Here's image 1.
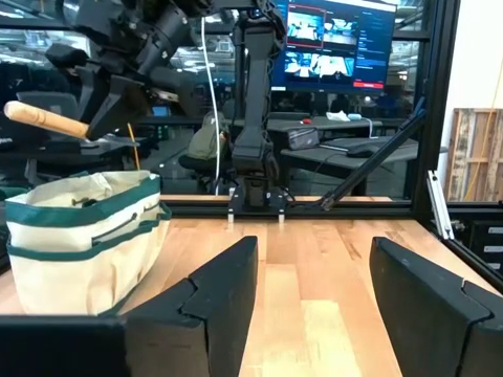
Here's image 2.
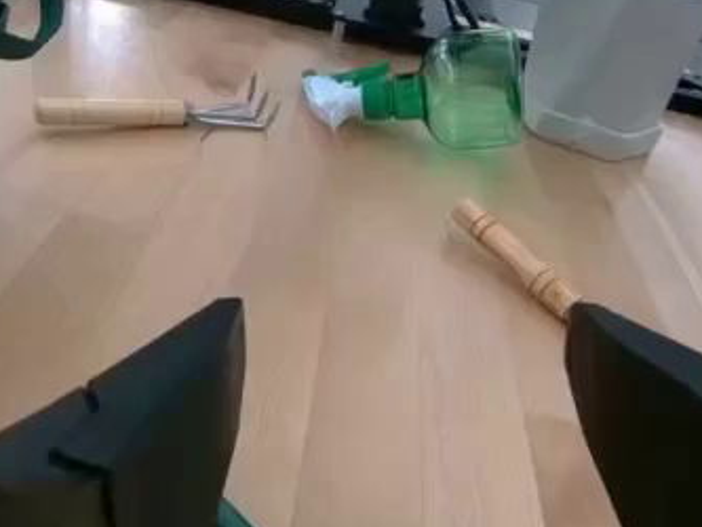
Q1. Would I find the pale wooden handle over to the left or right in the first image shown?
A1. left

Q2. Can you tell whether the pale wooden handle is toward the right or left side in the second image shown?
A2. left

